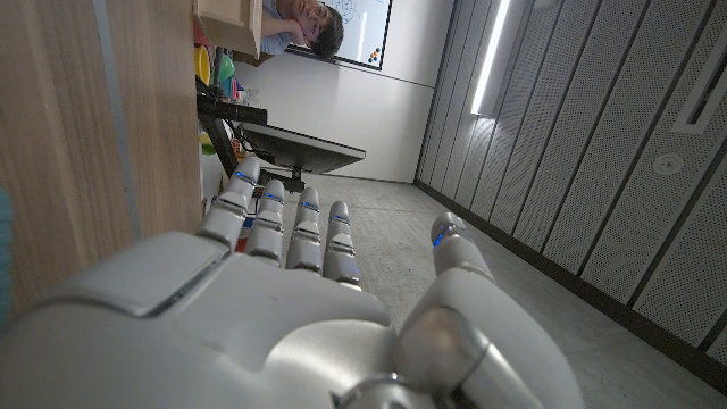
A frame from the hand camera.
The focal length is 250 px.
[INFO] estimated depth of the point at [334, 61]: 2.00 m
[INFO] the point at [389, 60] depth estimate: 2.15 m
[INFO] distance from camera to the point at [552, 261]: 1.32 m
